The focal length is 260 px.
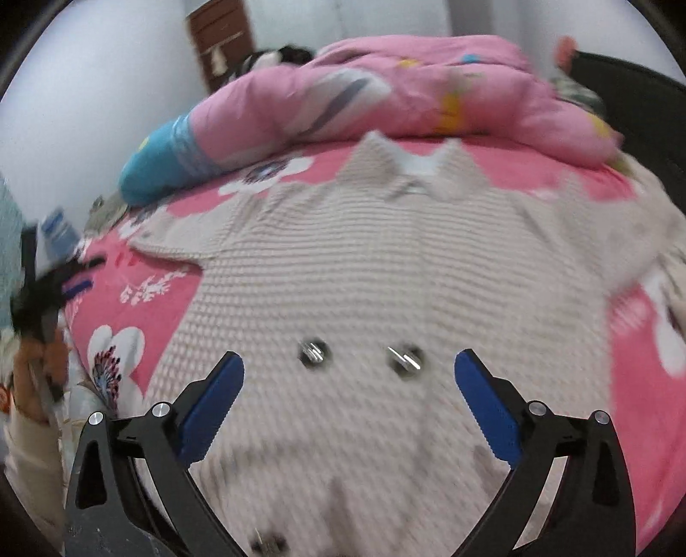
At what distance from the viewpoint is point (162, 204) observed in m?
0.664

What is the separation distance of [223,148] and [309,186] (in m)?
0.351

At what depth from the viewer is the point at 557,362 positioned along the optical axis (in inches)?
6.45

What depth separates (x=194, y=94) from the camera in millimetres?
1550

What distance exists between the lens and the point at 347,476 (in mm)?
154

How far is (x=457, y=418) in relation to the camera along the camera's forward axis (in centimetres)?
16.7

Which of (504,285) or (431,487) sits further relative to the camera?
(504,285)

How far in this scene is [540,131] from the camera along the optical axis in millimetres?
403

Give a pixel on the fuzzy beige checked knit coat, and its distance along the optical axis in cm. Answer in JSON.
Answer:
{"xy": [386, 274], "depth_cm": 26.7}

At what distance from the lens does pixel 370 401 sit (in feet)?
0.622

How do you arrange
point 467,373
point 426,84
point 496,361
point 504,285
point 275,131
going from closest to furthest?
1. point 467,373
2. point 496,361
3. point 504,285
4. point 426,84
5. point 275,131

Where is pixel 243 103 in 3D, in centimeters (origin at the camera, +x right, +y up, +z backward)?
(-25.1, 43.9, -49.8)

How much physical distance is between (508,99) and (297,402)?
26.44 inches

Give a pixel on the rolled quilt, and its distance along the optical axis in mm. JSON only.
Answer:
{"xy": [386, 94], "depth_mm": 478}

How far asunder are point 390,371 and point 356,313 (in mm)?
65

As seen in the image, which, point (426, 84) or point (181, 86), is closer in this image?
point (426, 84)

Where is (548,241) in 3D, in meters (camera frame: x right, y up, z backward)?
(0.239, 0.049, -0.242)

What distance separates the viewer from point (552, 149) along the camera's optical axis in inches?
16.36

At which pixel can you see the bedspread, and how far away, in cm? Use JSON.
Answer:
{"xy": [142, 300], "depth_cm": 34.9}

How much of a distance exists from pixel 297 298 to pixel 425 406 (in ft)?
0.527
